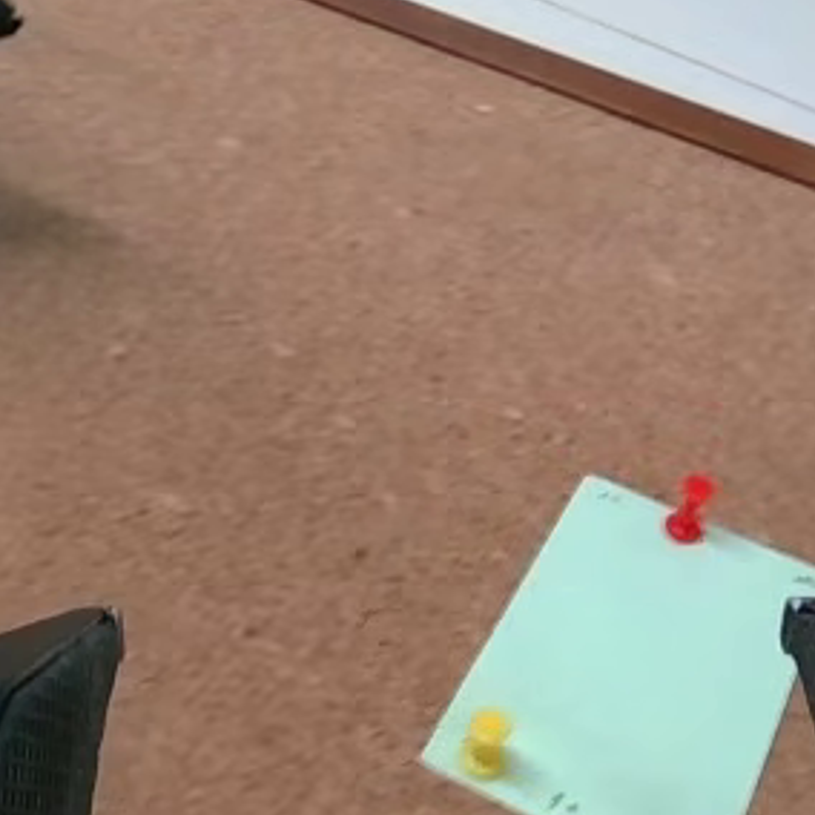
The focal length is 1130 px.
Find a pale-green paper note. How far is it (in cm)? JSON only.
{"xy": [629, 675], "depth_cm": 20.0}
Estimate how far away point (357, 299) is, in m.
0.265
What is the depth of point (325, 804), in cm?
18.2
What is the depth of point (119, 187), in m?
0.290
